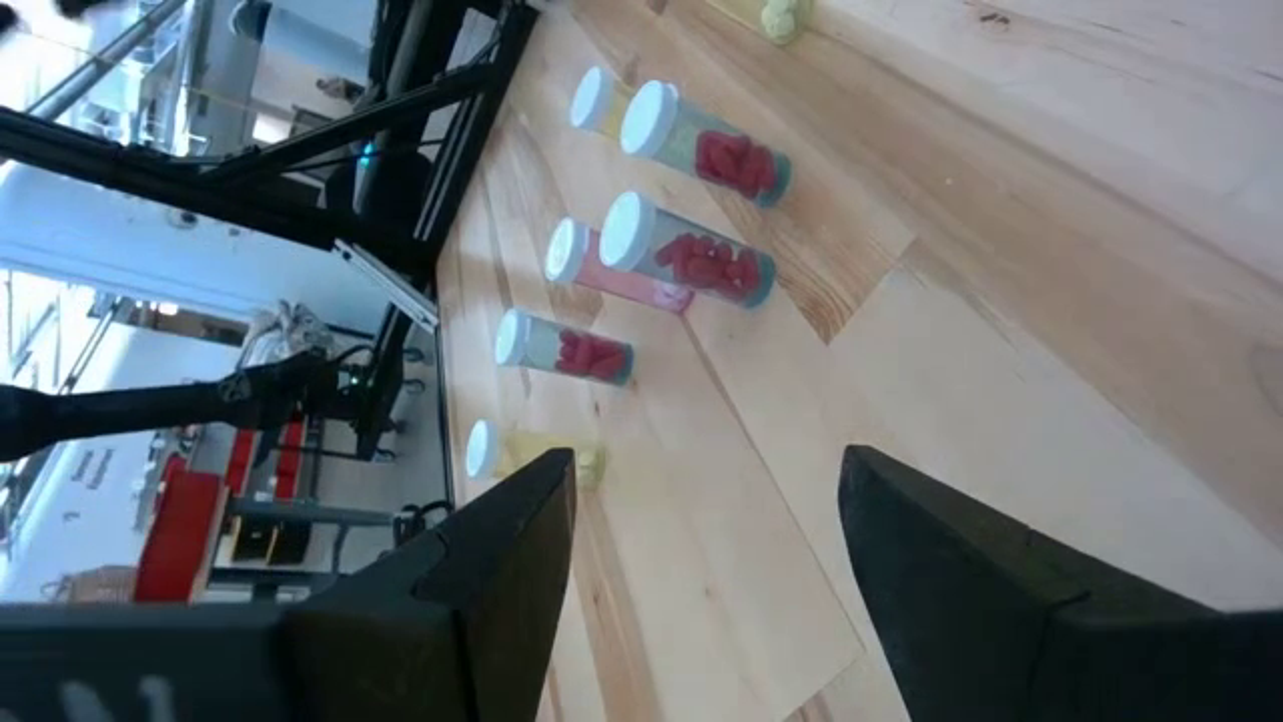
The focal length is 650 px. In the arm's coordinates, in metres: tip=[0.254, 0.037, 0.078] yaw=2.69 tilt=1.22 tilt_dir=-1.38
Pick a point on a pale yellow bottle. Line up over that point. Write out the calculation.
Pale yellow bottle: at (502, 452)
Spot straight below the gripper: (1012, 539)
Offset right in the image: about -0.183 m
Offset up in the image: about 0.067 m
Image right, in the arm's axes = (cos(yaw), sin(yaw)) = (cos(2.69), sin(2.69)) = (-0.900, 0.436)
Image up, in the arm's axes = (-sin(yaw), cos(yaw)) = (-0.436, -0.900)
Move = offset right * image right + offset up * image up = -0.183 * (-0.900, 0.436) + 0.067 * (-0.436, -0.900) = (0.135, -0.140) m
New position = tip + move = (0.254, 0.037) + (0.135, -0.140) = (0.389, -0.103) m
Distance to move = sqrt(0.135^2 + (-0.140)^2) = 0.194 m
Lined up to begin with (within 0.02 m)? 0.194 >= 0.02, so no
